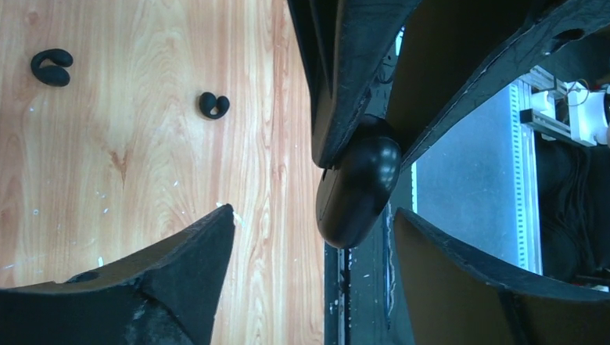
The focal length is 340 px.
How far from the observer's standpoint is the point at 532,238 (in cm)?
70.8

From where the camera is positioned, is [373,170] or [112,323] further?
[373,170]

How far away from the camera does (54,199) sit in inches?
9.32

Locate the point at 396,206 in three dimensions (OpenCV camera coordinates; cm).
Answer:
(12.1, 4.5, 44.4)

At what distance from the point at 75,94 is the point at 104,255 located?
11.9cm

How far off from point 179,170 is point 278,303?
15.9 cm

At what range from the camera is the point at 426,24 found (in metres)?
0.120

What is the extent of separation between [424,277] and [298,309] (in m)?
0.265

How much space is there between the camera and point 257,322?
31.9 centimetres

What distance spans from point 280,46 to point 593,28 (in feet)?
1.017

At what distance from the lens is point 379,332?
1.350 feet

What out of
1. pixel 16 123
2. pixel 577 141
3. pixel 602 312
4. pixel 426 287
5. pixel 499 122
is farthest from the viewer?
pixel 577 141

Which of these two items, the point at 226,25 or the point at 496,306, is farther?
the point at 226,25

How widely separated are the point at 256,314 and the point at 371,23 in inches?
11.82

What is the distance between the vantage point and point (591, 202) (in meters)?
0.890

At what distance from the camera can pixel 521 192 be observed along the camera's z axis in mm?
691

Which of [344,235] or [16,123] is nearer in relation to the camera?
[344,235]

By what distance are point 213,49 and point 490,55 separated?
27.3 cm

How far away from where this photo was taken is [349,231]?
140 millimetres

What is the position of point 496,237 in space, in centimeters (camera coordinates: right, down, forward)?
(35.5, 12.0, 60.9)

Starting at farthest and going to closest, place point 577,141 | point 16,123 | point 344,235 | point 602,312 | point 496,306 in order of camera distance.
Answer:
1. point 577,141
2. point 16,123
3. point 344,235
4. point 496,306
5. point 602,312

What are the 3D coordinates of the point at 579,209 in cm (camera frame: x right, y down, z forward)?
(74.9, 10.1, 88.8)

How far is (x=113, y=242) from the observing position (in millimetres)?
256
